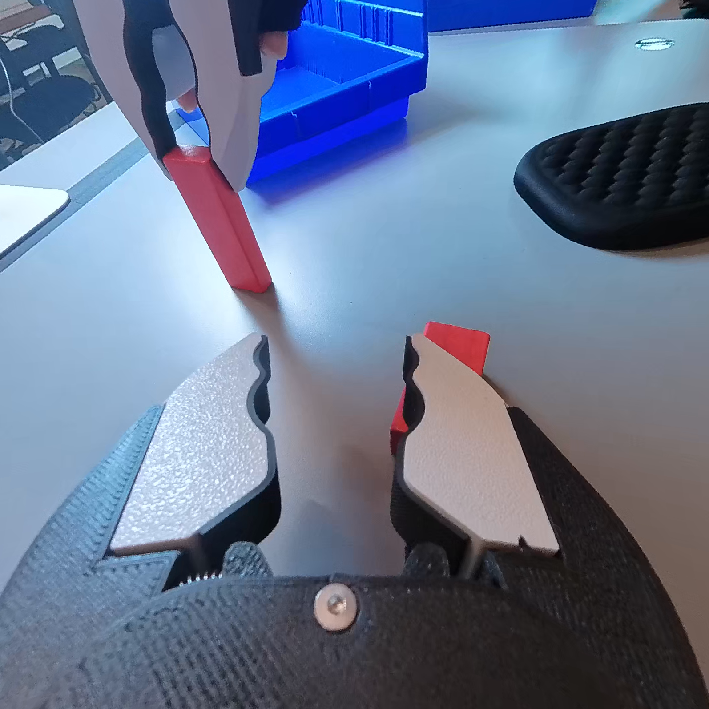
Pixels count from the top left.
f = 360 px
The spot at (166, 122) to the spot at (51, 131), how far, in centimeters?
221.0 cm
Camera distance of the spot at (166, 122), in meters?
Approximately 0.180 m.
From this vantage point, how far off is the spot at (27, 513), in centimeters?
16.9 cm, roughly.
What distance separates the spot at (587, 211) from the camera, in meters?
0.234 m or so.
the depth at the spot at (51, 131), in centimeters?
Estimated at 166.1 cm.
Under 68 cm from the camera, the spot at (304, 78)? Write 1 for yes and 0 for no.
1
